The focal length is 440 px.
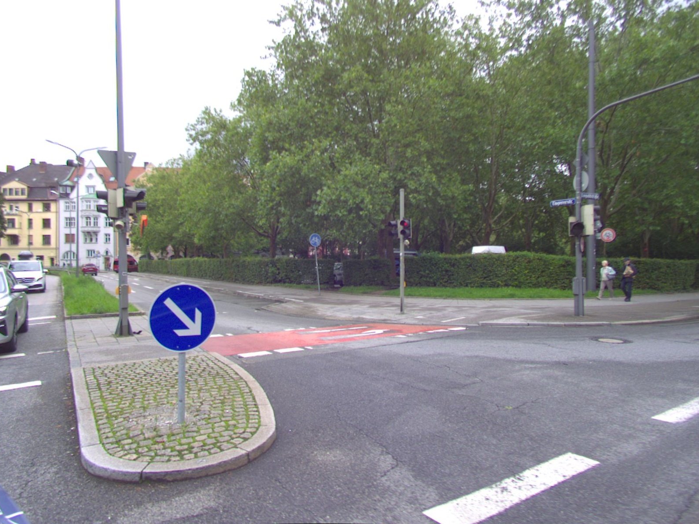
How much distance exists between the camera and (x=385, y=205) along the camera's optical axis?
20.6 meters

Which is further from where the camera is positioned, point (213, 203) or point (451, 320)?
point (213, 203)

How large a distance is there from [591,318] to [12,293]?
1426cm

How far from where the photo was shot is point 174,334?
31.6 feet

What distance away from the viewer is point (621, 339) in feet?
31.8

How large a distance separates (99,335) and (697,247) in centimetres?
4658

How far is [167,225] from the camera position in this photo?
178 ft

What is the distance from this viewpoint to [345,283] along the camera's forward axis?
25.5 m

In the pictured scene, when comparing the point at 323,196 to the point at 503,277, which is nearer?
the point at 323,196

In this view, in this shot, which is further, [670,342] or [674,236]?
[674,236]

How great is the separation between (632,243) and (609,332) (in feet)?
117

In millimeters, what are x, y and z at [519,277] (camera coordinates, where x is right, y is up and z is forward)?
(8334, -736, 22039)

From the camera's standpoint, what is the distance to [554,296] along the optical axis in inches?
720

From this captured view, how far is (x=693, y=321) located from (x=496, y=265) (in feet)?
30.8

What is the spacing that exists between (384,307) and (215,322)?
6320mm

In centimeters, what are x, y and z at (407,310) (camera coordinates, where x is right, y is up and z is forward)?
(182, -149, 1392)

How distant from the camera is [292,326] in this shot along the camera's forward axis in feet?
36.7

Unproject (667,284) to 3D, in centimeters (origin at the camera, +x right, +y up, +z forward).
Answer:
(1611, -110, 2315)

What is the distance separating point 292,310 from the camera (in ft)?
50.6

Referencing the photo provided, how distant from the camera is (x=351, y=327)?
36.8ft

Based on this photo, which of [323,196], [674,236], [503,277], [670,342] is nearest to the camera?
[670,342]

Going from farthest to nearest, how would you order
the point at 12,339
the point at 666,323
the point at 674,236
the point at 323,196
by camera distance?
the point at 674,236
the point at 323,196
the point at 666,323
the point at 12,339

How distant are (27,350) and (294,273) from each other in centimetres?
1984
